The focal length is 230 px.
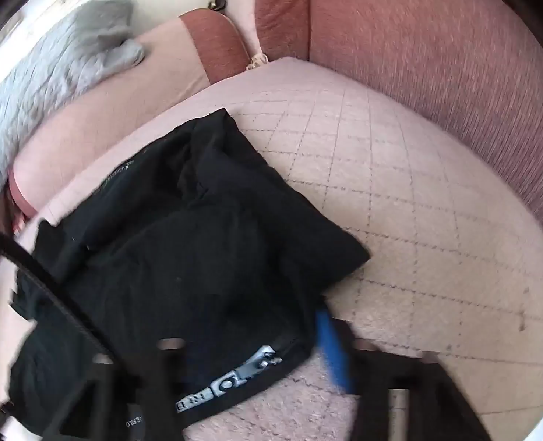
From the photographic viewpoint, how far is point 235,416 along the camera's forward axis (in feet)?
0.294

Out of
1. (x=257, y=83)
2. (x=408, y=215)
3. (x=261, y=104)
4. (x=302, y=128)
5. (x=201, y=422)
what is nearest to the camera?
(x=201, y=422)

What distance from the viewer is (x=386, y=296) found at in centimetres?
11.8

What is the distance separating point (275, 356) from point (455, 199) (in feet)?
0.601

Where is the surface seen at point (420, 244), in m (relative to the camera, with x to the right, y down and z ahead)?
(0.103, 0.014, 0.131)

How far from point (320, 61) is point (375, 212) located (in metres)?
0.446

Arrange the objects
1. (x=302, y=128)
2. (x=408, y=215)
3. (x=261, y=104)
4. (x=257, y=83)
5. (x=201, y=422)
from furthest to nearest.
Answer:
(x=257, y=83), (x=261, y=104), (x=302, y=128), (x=408, y=215), (x=201, y=422)

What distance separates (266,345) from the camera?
10.9 centimetres

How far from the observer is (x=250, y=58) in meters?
0.416

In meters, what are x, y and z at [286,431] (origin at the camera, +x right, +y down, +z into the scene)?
(0.009, 0.112, 0.082)

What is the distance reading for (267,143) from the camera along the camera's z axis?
0.222 m

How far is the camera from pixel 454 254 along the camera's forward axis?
12.0 centimetres

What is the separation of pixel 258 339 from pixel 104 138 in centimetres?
52.7

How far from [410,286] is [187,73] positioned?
50.7cm

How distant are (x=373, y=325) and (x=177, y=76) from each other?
51.5 cm

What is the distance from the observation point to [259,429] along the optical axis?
0.083 meters

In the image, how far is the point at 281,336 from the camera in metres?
0.109

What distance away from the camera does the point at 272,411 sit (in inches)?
3.52

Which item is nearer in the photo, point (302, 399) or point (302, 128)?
point (302, 399)

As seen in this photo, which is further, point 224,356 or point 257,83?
point 257,83

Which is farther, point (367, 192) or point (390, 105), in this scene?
point (390, 105)

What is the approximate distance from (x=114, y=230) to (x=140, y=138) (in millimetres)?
228

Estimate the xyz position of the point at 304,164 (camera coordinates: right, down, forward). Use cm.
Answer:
(2.9, -4.9, 19.3)
